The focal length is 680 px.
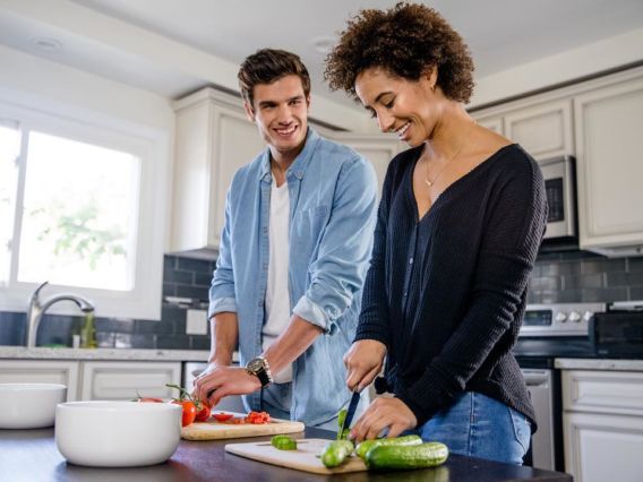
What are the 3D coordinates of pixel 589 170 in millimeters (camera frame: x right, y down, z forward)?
(1447, -383, 3710)

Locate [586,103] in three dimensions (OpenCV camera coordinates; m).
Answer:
(1.46, -0.75, 3.76)

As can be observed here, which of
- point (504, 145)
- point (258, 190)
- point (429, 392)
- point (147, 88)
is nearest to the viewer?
point (429, 392)

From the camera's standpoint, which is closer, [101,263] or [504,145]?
[504,145]

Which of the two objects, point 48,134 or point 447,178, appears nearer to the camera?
point 447,178

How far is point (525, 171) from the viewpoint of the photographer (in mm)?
1113

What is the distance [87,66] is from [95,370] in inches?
64.6

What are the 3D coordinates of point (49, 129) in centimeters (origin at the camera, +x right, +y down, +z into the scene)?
(-144, -59, 357)

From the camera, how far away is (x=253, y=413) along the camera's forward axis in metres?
1.13

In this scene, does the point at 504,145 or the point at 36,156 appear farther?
the point at 36,156

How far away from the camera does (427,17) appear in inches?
48.3

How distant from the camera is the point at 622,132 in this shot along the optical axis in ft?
11.9

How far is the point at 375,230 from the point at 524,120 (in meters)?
2.96

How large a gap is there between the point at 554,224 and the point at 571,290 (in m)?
0.50

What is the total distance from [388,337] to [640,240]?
2.76m

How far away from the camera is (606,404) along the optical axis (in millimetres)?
3085

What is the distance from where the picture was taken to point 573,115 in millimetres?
3809

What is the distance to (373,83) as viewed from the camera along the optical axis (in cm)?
124

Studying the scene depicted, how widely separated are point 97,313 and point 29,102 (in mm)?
1147

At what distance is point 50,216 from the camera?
140 inches

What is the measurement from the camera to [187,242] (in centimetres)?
383

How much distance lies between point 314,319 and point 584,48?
3093mm

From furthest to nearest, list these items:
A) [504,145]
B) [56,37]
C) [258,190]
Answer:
[56,37] → [258,190] → [504,145]
